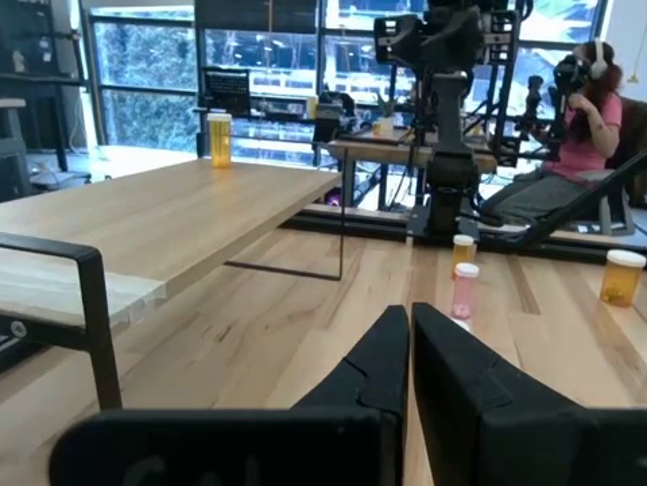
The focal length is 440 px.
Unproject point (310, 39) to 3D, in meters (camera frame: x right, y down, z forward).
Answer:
(-0.108, -1.850, 4.020)

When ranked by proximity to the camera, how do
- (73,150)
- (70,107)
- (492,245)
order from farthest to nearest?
(73,150)
(70,107)
(492,245)

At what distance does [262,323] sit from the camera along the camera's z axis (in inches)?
19.01

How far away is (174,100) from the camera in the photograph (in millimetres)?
4373

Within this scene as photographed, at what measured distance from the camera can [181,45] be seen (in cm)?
422.6

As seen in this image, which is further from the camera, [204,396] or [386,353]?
[204,396]

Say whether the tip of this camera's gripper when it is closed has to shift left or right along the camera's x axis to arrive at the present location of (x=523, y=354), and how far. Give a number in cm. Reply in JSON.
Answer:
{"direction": "right", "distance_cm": 18.6}

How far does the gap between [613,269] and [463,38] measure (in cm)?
34.9

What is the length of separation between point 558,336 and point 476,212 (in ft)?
1.127

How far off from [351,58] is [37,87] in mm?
2631

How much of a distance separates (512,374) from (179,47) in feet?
15.596

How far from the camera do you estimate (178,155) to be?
454.1 centimetres

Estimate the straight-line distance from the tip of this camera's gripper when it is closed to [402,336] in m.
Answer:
0.025

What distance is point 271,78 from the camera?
13.670ft

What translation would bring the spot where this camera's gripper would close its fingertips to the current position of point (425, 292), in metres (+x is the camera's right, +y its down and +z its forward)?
(0.114, 0.045, 0.458)

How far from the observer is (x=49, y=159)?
3973mm

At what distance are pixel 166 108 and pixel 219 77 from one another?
629 millimetres

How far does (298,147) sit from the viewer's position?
4.414 m

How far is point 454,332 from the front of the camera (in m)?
0.084

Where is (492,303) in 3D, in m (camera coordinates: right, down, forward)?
(0.217, 0.077, 0.540)

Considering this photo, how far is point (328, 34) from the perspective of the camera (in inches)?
157.82

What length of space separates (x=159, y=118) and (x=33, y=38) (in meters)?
1.098

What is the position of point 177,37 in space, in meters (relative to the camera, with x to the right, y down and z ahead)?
(-1.348, -1.912, 4.211)

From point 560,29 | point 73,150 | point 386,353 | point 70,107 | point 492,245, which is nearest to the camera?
point 386,353

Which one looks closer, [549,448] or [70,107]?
[549,448]

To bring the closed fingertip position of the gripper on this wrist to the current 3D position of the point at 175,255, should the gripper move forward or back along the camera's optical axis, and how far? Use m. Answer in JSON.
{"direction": "forward", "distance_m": 0.158}
